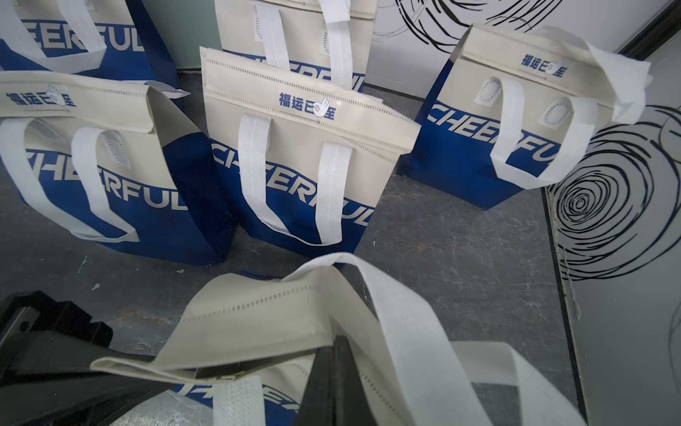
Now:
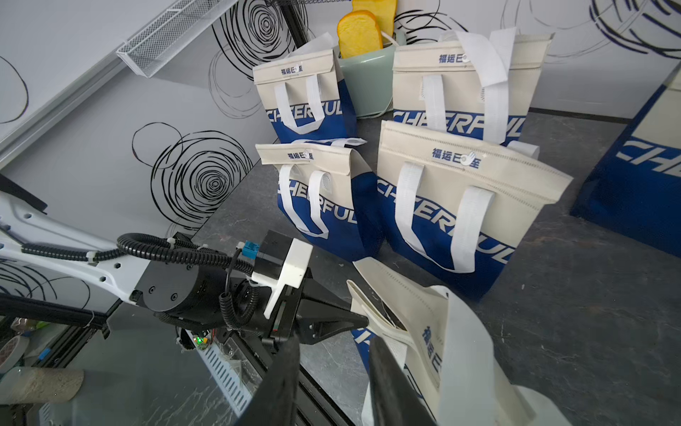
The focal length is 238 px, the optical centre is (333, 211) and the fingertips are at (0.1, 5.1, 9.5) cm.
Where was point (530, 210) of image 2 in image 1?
[387, 164]
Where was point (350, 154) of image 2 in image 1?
[149, 97]
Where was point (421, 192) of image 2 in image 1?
[272, 156]
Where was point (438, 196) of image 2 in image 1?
[293, 159]
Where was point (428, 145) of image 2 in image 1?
[272, 88]
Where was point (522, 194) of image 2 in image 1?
[380, 147]
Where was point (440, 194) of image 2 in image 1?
[295, 156]
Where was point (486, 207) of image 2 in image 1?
[347, 166]
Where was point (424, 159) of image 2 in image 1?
[269, 109]
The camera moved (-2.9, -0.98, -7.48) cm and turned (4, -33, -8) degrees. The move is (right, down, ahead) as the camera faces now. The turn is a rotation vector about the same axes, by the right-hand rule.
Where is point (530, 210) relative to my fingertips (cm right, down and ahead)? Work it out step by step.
Match in image 1: (387, 164)
Lens distortion: small
With the camera's turn undone = (387, 164) rotated by (-4, 33, 8) degrees = (584, 189)
Shift in x = 584 - 530 = 54 px
Pixels from centre = 584 - 333 = 251 px
Depth = (focal length × move right - pixels from centre × move ahead) / shift = (238 × (-2.9) - 251 × (-7.48)) / 54 = (-690.2 - (-1877.48)) / 54 = 1187.28 / 54 = 22.0 cm
Right of the camera = (x - centre x) × depth / focal length = (530 - 333) × 22.0 / 238 = 18.2 cm
Down from the camera = (y - centre y) × depth / focal length = (210 - 211) × 22.0 / 238 = -0.1 cm
Offset = (right, down, depth) - fingertips = (18.2, -0.1, 22.0) - (0.1, 5.1, 9.5) = (18.1, -5.2, 12.5) cm
Would the fingertips close on that exact spot? no
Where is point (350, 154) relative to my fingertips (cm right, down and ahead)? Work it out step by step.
Match in image 1: (149, 97)
Lens distortion: small
With the camera's turn undone = (149, 97) rotated by (-4, 33, 8) degrees = (327, 126)
Shift in y = 126 - 154 = -28 px
Pixels from centre = 126 - 211 = -85 px
Depth = (focal length × move down - pixels from centre × move ahead) / shift = (238 × (-0.98) - (-85) × (-7.48)) / (-28) = (-233.24 - 635.8) / (-28) = -869.04 / (-28) = 31.0 cm
Right of the camera ≈ 2.2 cm
Down from the camera ≈ -6.9 cm
Offset = (right, down, depth) - fingertips = (2.2, -6.9, 31.0) - (0.1, 5.1, 9.5) = (2.1, -12.0, 21.5) cm
Would the fingertips close on that exact spot? no
